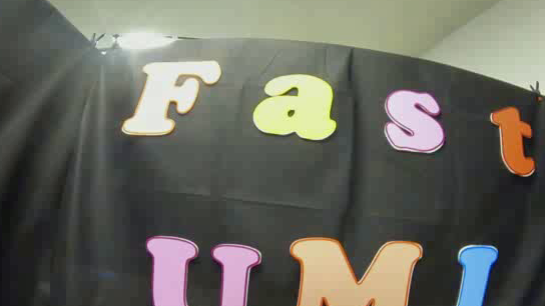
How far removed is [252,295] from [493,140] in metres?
0.910

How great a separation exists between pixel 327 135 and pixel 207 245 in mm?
449

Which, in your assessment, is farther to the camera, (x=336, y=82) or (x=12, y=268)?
(x=336, y=82)

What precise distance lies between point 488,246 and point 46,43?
4.904ft

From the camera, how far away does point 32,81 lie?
730mm

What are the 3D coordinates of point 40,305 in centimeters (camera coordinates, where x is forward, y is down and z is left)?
(63.3, 44.8, 66.8)

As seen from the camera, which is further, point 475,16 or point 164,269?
point 475,16

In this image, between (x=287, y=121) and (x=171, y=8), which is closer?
(x=287, y=121)

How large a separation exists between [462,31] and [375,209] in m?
2.448

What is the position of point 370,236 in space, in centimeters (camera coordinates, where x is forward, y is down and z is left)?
(74.7, 22.8, -24.7)

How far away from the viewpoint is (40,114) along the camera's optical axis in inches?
30.09

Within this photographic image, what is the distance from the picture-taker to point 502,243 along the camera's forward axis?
0.751 m

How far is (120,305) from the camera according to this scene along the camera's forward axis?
26.95 inches

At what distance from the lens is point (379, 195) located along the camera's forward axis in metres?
0.787

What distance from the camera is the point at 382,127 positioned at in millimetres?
864

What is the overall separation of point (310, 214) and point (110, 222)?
21.03 inches

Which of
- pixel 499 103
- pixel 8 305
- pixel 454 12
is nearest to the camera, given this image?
pixel 8 305

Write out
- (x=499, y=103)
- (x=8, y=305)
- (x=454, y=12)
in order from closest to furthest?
(x=8, y=305)
(x=499, y=103)
(x=454, y=12)

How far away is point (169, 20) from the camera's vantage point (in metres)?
2.396

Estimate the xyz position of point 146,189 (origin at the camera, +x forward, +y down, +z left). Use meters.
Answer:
(0.806, 0.101, 0.336)

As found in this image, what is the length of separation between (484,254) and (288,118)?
2.337 ft

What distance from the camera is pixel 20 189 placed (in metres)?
0.668

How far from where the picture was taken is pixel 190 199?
2.602ft
